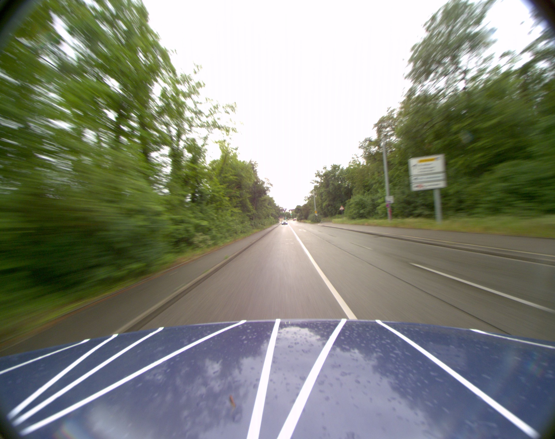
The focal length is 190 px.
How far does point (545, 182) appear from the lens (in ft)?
29.3

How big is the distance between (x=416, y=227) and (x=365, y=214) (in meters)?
14.0

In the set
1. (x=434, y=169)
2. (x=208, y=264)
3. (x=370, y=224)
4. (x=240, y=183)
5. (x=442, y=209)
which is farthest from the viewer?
(x=240, y=183)

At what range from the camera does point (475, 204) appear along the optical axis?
1261 centimetres

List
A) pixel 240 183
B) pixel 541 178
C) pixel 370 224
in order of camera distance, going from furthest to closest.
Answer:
pixel 240 183 > pixel 370 224 > pixel 541 178

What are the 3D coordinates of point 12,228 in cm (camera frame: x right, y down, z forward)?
(-447, 11, 328)

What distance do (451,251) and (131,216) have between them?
1133 centimetres

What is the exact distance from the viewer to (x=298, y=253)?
31.0 ft

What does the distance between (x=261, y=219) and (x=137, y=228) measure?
109ft

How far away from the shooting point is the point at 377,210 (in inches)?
1001

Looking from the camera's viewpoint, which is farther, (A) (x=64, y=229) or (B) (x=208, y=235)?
(B) (x=208, y=235)

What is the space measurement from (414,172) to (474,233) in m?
5.16

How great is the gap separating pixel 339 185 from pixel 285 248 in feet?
153

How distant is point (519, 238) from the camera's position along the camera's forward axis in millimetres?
8129

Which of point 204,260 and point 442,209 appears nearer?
point 204,260

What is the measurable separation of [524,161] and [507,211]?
5.07 metres

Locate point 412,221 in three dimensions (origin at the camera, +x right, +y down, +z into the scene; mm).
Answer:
(10605, 0, 15408)

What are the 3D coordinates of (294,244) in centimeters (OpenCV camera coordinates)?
(103, 149, 1252)

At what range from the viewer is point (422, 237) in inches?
440

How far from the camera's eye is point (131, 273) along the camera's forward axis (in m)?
4.55

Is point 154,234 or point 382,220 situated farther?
point 382,220

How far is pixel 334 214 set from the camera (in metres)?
60.4

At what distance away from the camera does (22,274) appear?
3535mm
